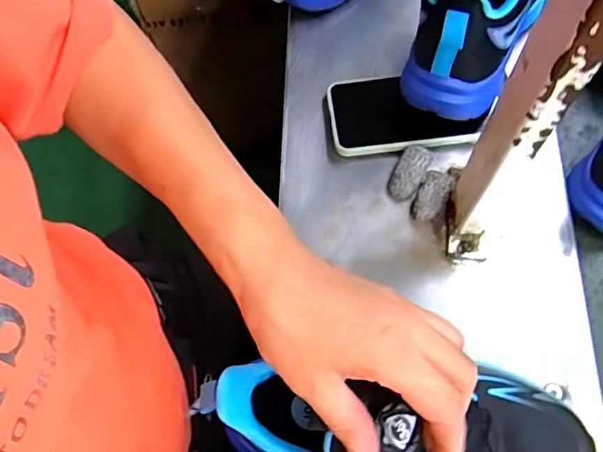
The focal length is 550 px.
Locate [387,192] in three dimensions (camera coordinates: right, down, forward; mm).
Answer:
(73, -29, 460)

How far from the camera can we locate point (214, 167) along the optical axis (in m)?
0.279

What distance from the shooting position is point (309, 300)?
251 mm

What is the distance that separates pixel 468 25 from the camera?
1.271 feet

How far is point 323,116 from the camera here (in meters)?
0.498

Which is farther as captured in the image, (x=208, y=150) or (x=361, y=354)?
(x=208, y=150)

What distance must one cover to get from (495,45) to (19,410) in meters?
0.389

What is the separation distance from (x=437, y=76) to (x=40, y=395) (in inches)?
13.87

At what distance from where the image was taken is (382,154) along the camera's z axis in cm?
47.9

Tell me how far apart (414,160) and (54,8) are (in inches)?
11.33

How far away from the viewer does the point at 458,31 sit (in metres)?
0.385

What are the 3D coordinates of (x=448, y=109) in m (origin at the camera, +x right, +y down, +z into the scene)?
(0.118, -0.094, 0.439)

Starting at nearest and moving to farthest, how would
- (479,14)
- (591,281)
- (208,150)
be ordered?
(208,150) → (479,14) → (591,281)

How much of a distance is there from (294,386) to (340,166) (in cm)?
26.2

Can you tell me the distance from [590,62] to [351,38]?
0.330 m

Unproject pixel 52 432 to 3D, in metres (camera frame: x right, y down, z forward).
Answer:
(-0.102, 0.085, 0.225)

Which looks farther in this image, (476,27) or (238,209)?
(476,27)

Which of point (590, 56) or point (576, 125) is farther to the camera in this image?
point (576, 125)

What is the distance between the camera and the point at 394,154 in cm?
47.8

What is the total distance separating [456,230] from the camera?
0.438 m

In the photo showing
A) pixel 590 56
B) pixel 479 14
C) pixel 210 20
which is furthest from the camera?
pixel 210 20

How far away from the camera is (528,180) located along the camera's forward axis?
439 millimetres

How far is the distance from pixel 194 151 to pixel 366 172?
23.0 cm
